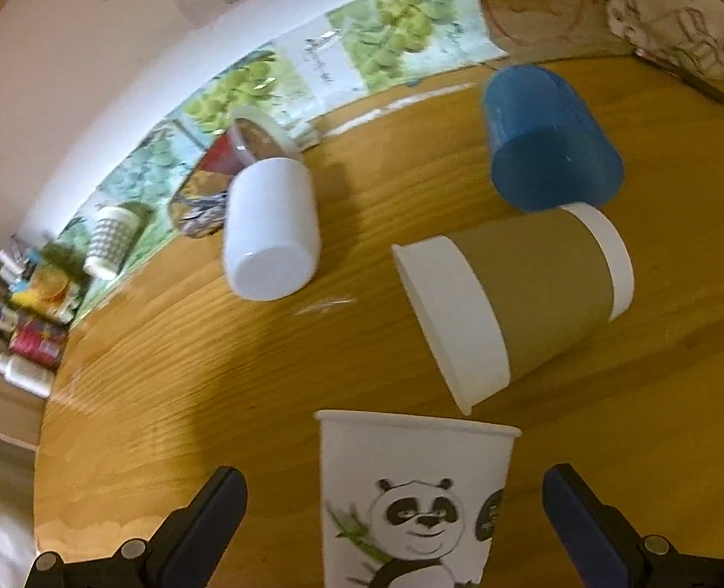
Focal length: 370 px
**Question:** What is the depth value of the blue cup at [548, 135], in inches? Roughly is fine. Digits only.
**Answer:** 6

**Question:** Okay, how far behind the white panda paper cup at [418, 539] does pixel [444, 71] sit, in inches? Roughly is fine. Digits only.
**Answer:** 10

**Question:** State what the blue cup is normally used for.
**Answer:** It is normally used for holding drinks.

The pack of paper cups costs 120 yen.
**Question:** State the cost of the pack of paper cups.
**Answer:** The pack of paper cups costs 120 yen.

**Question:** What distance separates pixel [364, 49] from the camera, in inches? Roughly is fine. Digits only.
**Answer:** 14

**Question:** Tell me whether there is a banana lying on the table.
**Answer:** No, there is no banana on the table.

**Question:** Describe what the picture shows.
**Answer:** A gripper is reaching over a wooden table with several cups on it, including one with a panda drawing, one with a brown band, a blue one and a plain white one.

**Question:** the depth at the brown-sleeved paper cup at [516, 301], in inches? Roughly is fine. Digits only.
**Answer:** 4

